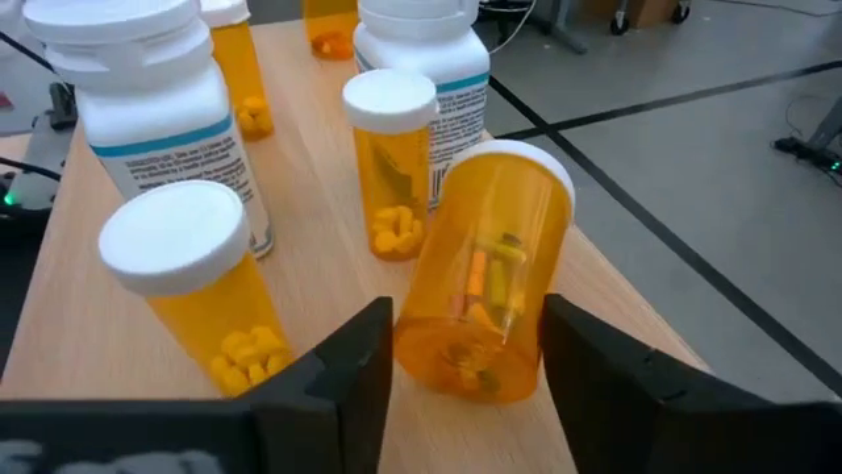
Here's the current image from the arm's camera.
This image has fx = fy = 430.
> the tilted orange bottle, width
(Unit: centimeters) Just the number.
3.3
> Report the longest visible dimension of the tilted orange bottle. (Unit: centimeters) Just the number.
7.0
